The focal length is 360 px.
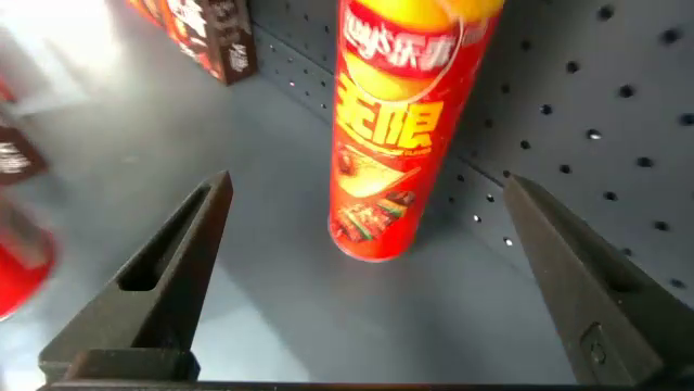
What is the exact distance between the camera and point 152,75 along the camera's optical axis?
0.413m

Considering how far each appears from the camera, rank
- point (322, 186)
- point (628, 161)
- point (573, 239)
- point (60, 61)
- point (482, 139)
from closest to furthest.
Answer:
point (573, 239) < point (628, 161) < point (482, 139) < point (322, 186) < point (60, 61)

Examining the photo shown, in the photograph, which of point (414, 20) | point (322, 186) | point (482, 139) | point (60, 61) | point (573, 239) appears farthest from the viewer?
point (60, 61)

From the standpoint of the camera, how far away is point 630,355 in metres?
0.068

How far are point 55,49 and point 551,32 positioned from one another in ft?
1.769

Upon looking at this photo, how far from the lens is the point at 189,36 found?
1.294 feet

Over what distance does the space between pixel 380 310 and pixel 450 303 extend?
5.4 centimetres

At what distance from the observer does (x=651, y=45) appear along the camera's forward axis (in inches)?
6.02

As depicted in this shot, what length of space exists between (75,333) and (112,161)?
31.2 cm

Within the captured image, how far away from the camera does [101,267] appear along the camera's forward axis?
25.8cm

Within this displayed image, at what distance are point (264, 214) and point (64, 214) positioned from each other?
15.8 centimetres

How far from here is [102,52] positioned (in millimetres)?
439

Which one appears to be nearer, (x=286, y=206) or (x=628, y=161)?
(x=628, y=161)

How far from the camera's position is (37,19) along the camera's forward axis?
48.7cm

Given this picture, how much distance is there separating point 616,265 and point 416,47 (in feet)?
0.309

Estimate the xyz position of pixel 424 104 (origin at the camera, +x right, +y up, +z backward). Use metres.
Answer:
(0.034, 0.039, -0.153)

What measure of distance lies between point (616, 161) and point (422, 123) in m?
0.112

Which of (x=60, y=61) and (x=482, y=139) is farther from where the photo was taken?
(x=60, y=61)

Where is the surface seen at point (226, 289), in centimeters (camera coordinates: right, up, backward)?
(-8.4, -6.7, -25.3)

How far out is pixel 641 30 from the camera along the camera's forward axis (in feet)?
0.500

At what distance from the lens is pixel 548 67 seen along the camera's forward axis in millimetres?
187

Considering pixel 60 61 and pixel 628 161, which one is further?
pixel 60 61

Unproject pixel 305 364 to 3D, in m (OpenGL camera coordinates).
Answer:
(-0.025, -0.109, -0.229)
